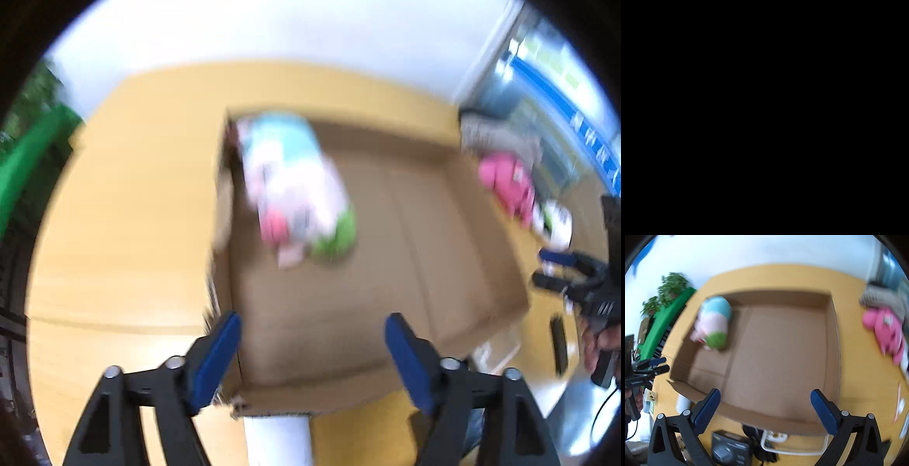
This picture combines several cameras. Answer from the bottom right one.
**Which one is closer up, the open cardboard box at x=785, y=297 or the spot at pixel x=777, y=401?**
spot at pixel x=777, y=401

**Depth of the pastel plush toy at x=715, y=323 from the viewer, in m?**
0.320

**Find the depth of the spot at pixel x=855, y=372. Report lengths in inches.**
9.3

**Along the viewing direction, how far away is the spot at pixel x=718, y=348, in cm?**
34.7

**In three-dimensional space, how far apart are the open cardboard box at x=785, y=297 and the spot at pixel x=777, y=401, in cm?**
31.7

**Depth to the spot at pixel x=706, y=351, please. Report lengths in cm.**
36.3

